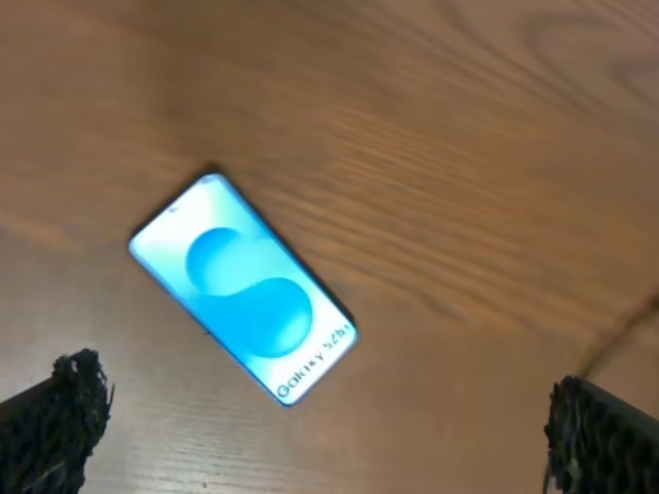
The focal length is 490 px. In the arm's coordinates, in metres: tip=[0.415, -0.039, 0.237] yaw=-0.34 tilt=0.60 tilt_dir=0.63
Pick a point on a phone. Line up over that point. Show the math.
Phone: at (209, 249)
Spot straight below the gripper: (189, 288)
Gap right in the image ≈ 0.012 m
Gap up in the image ≈ 0.026 m
Image right, in the arm's axes = (cos(yaw), sin(yaw)) = (cos(-0.34), sin(-0.34)) = (0.943, -0.333)
Image up, in the arm's axes = (-sin(yaw), cos(yaw)) = (0.333, 0.943)
Move = gap right × image right + gap up × image up = 0.012 × (0.943, -0.333) + 0.026 × (0.333, 0.943) = (0.020, 0.021) m
Target = tip + move = (0.415, -0.039) + (0.020, 0.021) = (0.435, -0.018) m
Length of the move = √(0.020² + 0.021²) = 0.029 m
Already lined up (within 0.02 m)? 0.029 ≥ 0.02, so no
